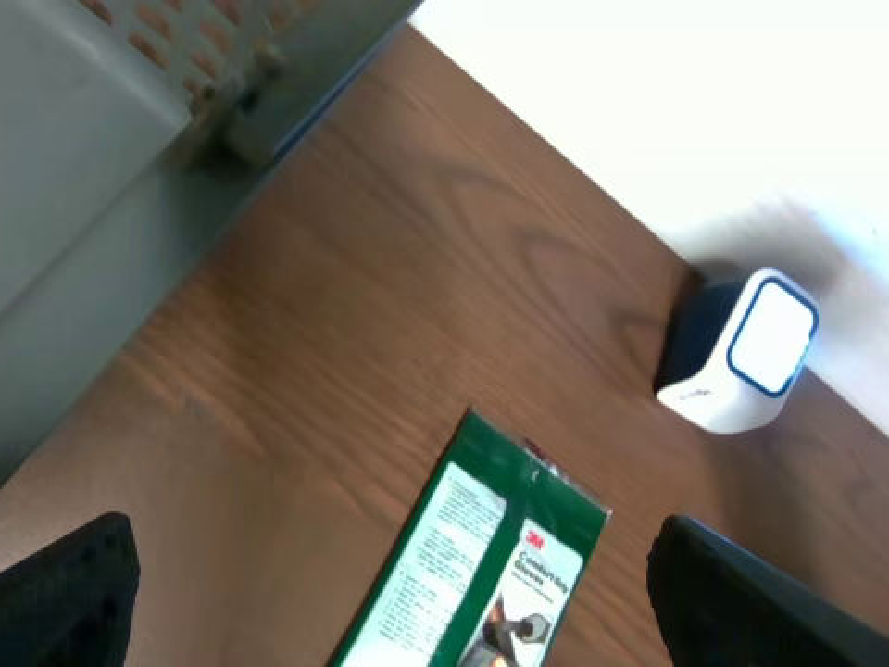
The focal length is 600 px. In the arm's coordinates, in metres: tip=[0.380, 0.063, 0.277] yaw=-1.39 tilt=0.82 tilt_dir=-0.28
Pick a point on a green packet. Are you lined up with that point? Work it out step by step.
Green packet: at (486, 566)
Where the gripper would land if lowered straight down: (174, 506)
Gap right in the picture ≈ 0.201 m
Gap up in the picture ≈ -0.038 m
Picture right, in the arm's axes = (cos(yaw), sin(yaw)) = (cos(-1.39), sin(-1.39)) = (0.180, -0.984)
Picture up, in the arm's axes = (-sin(yaw), cos(yaw)) = (0.984, 0.180)
Move = gap right × picture right + gap up × picture up = 0.201 × (0.180, -0.984) + (-0.038) × (0.984, 0.180) = (-0.001, -0.205) m
New position = tip + move = (0.380, 0.063) + (-0.001, -0.205) = (0.379, -0.142) m
Length of the move = √((-0.001)² + (-0.205)²) = 0.205 m
Lined up (within 0.02 m)? 0.205 ≥ 0.02, so no
